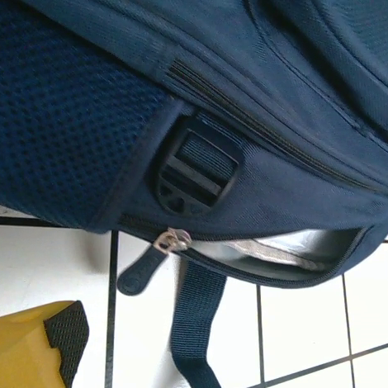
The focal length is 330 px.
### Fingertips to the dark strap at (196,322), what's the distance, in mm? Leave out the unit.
108

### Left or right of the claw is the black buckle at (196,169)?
left

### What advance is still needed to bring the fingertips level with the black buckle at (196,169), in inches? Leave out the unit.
0.9

